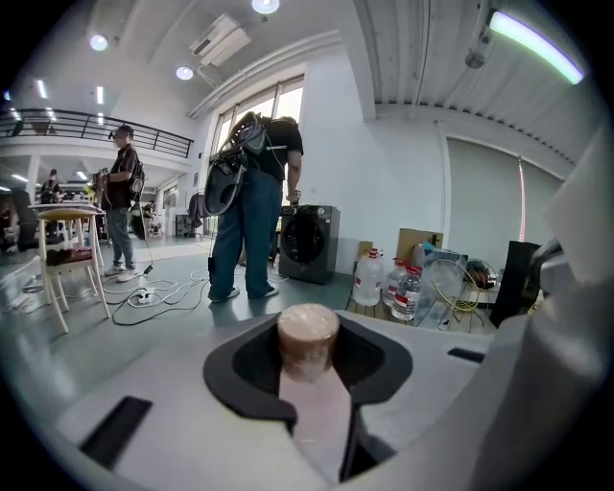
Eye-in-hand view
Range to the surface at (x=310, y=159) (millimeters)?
The surface at (x=310, y=159) sits about 2288 mm away.
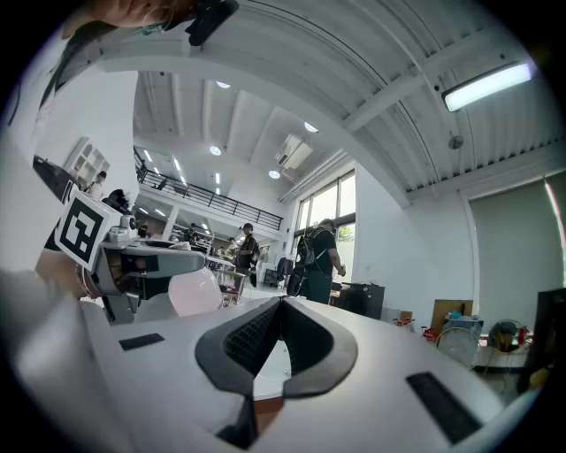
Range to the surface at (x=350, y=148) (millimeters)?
The surface at (x=350, y=148) sits about 1419 mm away.
